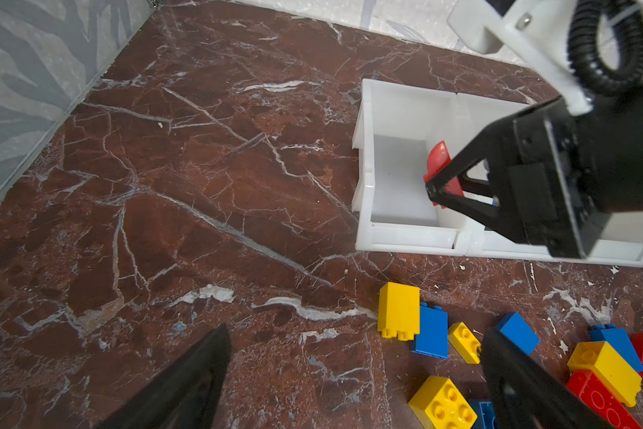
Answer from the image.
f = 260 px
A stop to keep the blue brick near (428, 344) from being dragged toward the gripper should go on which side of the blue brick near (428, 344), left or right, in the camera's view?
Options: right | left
left

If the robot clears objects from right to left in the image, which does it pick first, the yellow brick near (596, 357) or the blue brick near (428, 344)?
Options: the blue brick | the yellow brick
the yellow brick

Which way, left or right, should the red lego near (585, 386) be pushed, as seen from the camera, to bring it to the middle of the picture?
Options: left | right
left

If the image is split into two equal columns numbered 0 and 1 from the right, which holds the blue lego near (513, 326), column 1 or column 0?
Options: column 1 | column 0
column 0

